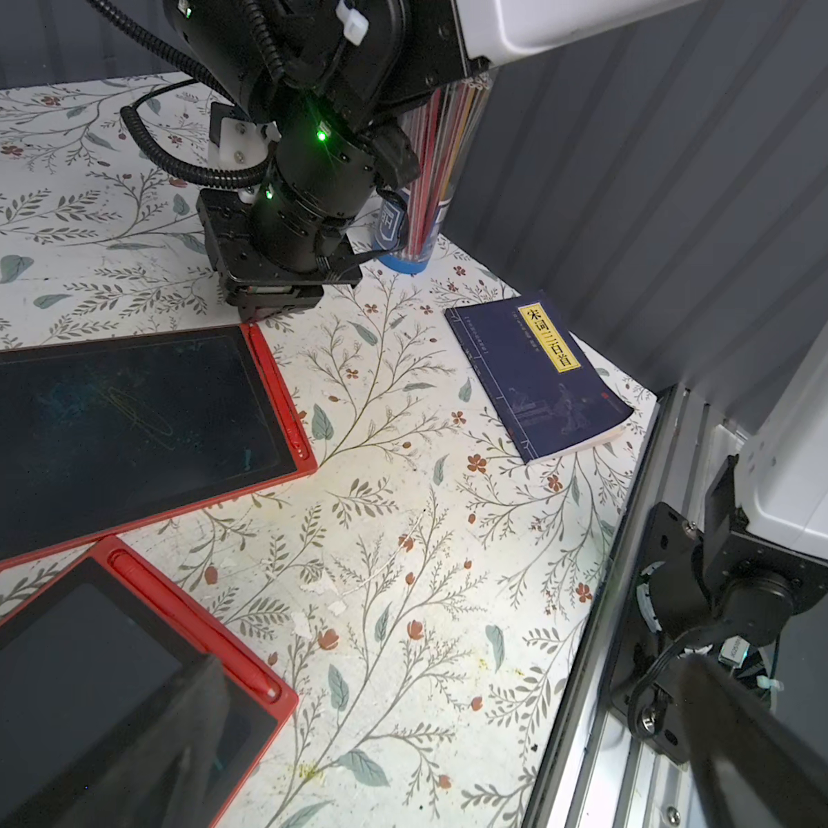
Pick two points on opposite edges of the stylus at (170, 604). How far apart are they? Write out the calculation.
Physical size ~ 12.2 cm
Edges: (112, 553), (276, 698)
Size in pixels = sqrt((276 - 112)**2 + (698 - 553)**2) = 219 px
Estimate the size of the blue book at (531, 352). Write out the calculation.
Physical size ~ 18.5 cm
Edges: (502, 299), (584, 447)
Size in pixels = sqrt((584 - 502)**2 + (447 - 299)**2) = 169 px
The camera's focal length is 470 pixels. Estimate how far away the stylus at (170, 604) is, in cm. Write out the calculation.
Depth = focal length * physical size / size in pixels = 470 * 12.2 / 219 = 26.2 cm
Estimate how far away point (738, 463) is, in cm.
30.7
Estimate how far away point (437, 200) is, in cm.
46.6
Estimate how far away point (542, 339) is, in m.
0.515
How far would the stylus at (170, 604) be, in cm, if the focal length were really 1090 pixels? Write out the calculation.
Depth = focal length * physical size / size in pixels = 1090 * 12.2 / 219 = 60.7 cm
